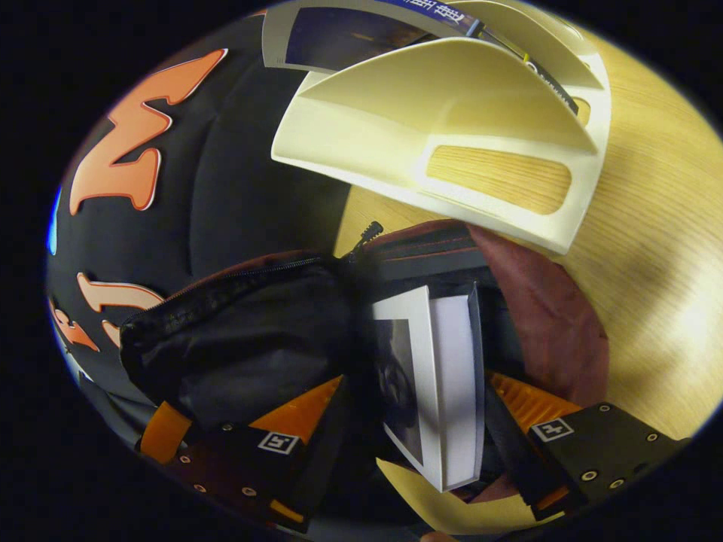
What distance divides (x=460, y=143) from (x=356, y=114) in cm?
11.9

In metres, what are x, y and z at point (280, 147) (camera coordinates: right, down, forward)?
(-0.085, -0.136, 0.201)

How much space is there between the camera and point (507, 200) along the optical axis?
16.2cm

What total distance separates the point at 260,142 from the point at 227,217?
166 millimetres

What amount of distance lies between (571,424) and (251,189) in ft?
1.657

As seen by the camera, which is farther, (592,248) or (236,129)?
(236,129)

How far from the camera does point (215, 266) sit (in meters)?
0.423

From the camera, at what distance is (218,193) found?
0.366 metres

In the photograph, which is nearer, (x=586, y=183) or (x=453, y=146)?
(x=586, y=183)

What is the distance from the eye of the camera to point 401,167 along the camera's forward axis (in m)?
0.259

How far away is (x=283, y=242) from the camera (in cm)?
47.6

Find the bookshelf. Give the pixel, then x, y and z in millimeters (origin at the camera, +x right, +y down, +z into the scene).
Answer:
[444, 129], at (86, -185, 219)

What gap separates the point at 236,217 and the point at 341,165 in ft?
0.912

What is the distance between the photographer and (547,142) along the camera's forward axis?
0.121 meters

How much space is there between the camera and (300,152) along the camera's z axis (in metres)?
0.211

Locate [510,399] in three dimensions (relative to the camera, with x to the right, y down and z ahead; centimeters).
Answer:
(6.5, 6.7, 8.0)

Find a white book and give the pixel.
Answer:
(444,376)

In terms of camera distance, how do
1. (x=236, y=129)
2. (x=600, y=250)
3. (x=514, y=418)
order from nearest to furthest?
(x=514, y=418) → (x=600, y=250) → (x=236, y=129)

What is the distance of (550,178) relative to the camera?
12.5cm

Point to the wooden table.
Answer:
(669, 263)
